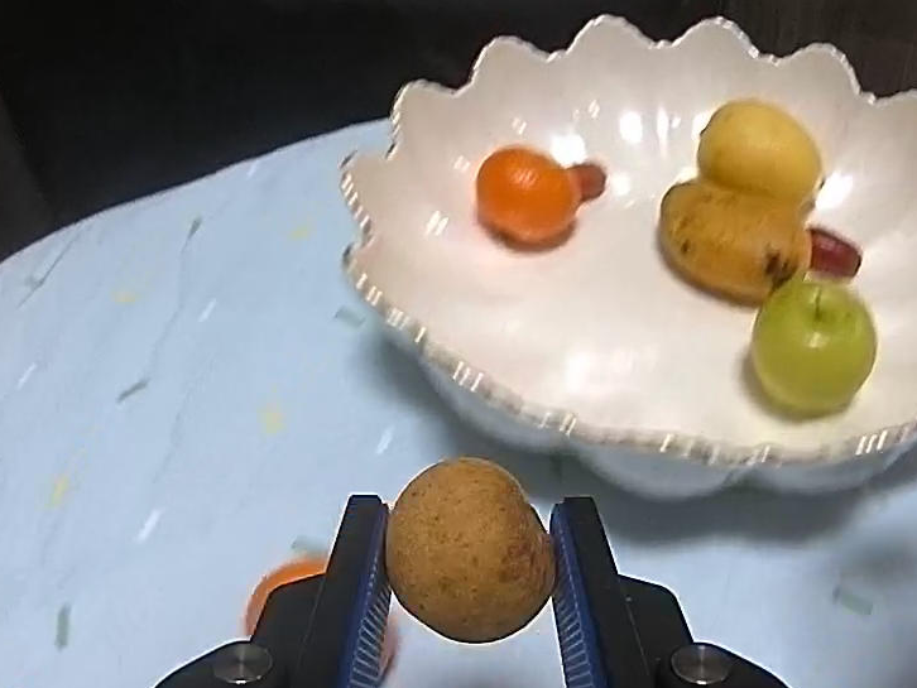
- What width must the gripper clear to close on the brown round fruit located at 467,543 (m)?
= 0.023
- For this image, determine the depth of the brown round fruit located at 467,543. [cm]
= 10.5
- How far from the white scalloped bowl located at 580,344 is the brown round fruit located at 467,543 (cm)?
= 21.2
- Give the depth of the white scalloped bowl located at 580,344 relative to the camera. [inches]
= 12.3
